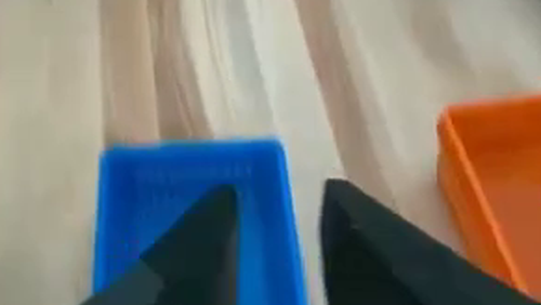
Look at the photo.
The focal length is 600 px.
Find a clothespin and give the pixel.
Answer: I'd need a view that shows the clothespin, and this one doesn't.
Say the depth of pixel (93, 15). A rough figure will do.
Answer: I'd say 51 centimeters.
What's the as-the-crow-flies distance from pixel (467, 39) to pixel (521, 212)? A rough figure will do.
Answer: approx 16 centimeters
